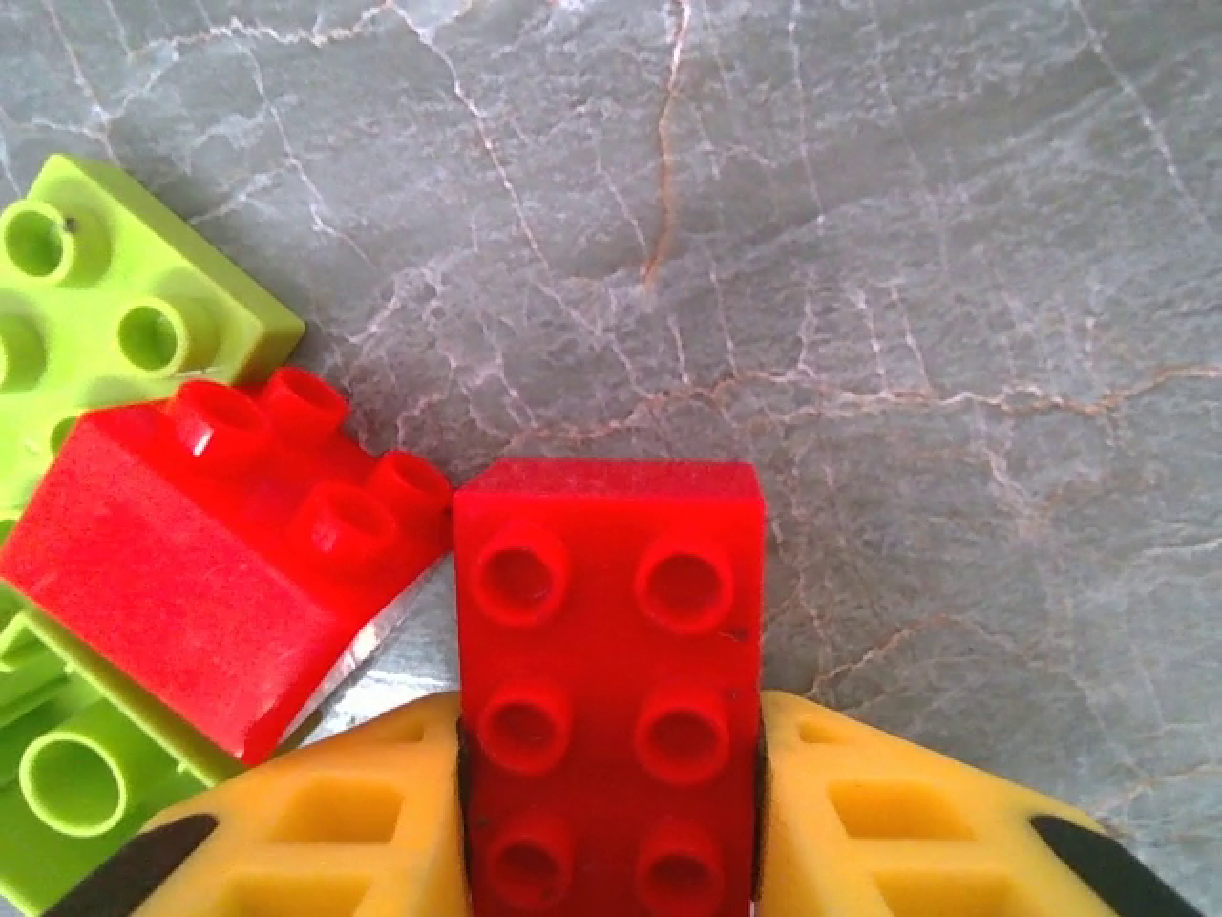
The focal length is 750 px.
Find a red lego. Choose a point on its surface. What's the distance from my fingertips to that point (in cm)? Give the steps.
Where the fingertips would meet: pixel (621, 733), depth ≈ 9.3 cm
Red lego: pixel (613, 574), depth ≈ 7.4 cm
Forward = object depth - fingertip depth = 7.4 - 9.3 = -1.9 cm
Right of the fingertips ≈ -0.1 cm
Down from the fingertips ≈ -2.3 cm
Straight-line distance = √(forward² + right² + down²) = √((-1.9)² + (-0.1)² + (-2.3)²) = 3.0 cm
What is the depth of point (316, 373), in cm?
9.5
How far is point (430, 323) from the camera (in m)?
0.092
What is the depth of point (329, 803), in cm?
7.0
